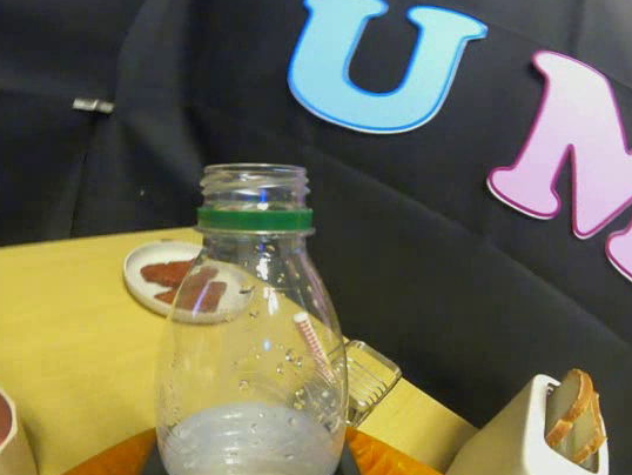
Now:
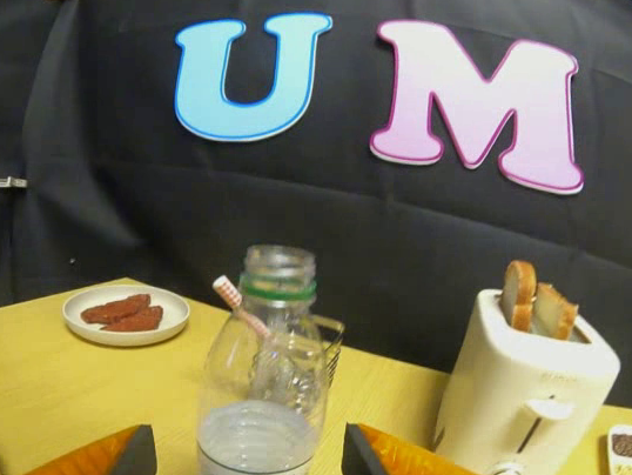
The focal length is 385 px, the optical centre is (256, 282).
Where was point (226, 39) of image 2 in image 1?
[362, 15]
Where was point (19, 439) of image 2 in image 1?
[60, 413]
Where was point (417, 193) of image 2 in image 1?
[516, 243]
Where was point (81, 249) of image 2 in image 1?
[154, 184]
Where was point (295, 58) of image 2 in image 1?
[435, 58]
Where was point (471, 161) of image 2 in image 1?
[582, 231]
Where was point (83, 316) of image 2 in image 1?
[143, 273]
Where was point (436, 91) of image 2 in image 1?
[575, 144]
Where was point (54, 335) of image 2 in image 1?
[110, 289]
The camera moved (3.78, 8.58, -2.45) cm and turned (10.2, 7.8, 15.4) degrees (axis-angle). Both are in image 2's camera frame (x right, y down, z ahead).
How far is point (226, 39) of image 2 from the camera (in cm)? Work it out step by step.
In image 1: (362, 15)
Lens distortion: too large to triangulate
Estimated depth ≈ 59.6 cm
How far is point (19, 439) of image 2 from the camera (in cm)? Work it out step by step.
In image 1: (60, 413)
Lens distortion: too large to triangulate
Estimated depth ≈ 29.1 cm
